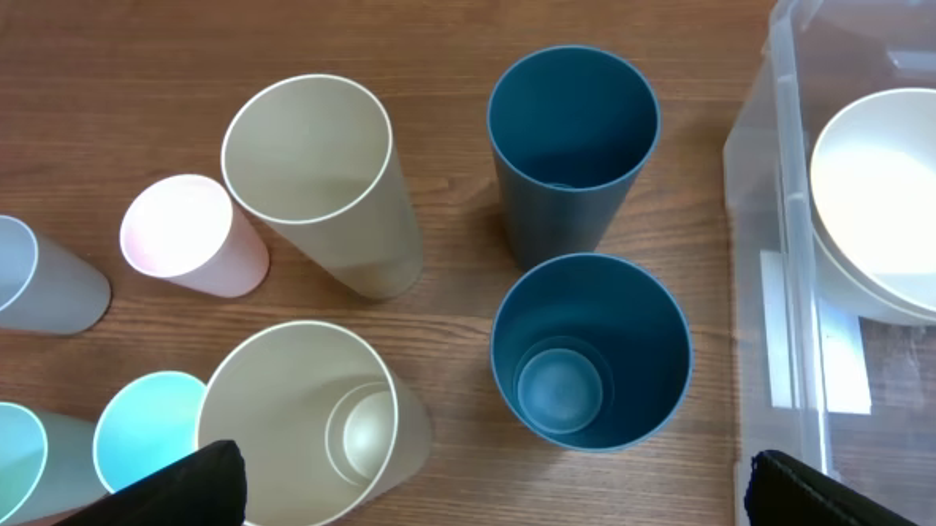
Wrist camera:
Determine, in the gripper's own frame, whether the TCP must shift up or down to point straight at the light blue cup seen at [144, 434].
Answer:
down
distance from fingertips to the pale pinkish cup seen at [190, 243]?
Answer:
35.5 cm
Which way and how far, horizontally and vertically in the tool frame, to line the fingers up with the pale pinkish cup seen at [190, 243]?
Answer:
left 22.3 cm, down 6.1 cm
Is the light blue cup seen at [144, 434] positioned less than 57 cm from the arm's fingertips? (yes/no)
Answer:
yes
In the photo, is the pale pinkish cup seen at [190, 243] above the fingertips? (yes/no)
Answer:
yes
